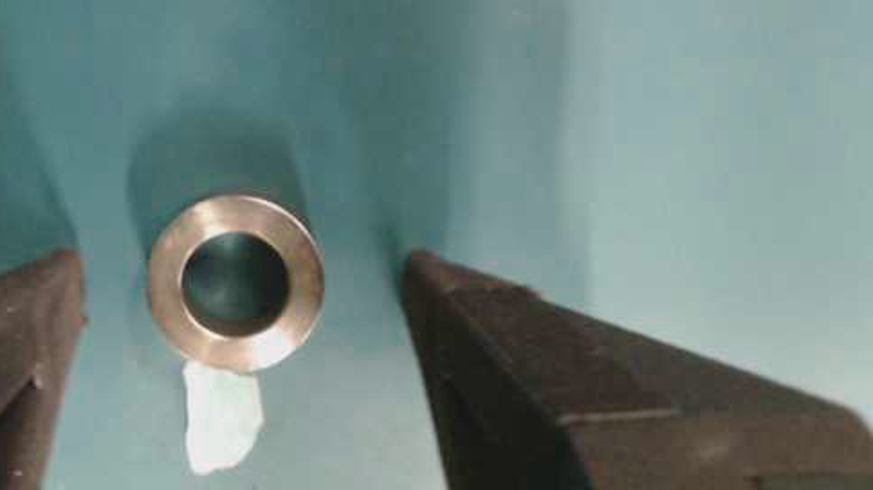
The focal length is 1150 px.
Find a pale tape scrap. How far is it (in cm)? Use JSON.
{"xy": [220, 418], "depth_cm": 16.7}
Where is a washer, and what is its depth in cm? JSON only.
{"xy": [235, 280], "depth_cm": 16.2}
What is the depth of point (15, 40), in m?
0.156
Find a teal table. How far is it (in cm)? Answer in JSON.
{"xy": [729, 69], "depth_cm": 15.8}
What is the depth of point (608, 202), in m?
0.162
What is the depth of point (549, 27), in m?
0.157
